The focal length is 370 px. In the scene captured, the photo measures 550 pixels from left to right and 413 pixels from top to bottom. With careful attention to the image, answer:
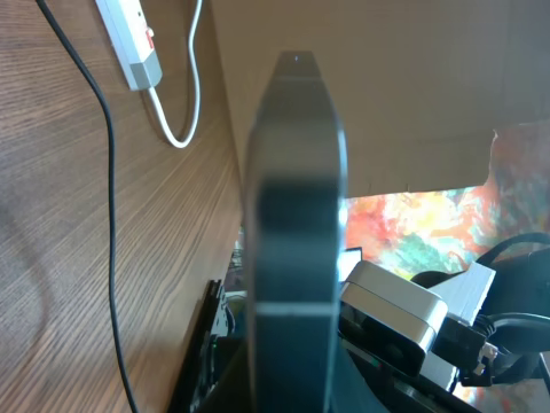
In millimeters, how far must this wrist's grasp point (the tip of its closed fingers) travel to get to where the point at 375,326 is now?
72

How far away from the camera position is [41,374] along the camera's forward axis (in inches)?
10.20

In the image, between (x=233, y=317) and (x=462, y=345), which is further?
(x=233, y=317)

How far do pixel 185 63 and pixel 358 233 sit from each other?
2042 millimetres

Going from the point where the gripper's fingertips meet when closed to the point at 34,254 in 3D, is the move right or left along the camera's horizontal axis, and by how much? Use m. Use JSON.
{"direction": "left", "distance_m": 0.168}

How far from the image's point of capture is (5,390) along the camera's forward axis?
230 millimetres

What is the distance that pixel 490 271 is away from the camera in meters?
0.156

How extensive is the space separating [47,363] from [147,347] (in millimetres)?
150

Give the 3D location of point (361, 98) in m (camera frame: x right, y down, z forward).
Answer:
(0.205, -0.255, 0.869)

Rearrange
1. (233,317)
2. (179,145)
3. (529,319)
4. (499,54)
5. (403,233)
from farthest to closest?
(403,233)
(499,54)
(233,317)
(179,145)
(529,319)

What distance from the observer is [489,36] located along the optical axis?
0.796m

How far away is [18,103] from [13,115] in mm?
10

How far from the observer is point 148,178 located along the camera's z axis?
1.457 feet

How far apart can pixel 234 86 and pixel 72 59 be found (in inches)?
23.28

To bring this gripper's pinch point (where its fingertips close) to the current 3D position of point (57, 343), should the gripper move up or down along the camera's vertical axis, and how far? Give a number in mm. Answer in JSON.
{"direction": "down", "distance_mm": 66}

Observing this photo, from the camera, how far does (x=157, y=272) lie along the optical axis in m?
0.450

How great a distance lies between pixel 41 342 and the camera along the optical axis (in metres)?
0.261

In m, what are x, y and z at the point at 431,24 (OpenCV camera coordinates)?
(0.343, -0.398, 0.795)

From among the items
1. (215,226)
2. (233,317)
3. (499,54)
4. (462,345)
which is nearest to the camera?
(462,345)

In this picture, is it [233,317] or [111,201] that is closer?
[111,201]

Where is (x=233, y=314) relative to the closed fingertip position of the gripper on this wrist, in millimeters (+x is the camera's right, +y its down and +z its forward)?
(-76, 154, 555)

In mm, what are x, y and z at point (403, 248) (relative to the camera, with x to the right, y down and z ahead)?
(880, 285, 2492)

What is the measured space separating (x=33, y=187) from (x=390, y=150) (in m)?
0.809

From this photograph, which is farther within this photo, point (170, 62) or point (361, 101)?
point (361, 101)

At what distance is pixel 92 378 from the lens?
12.24 inches

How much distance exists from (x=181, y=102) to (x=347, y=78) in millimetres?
438

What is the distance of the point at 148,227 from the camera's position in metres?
0.435
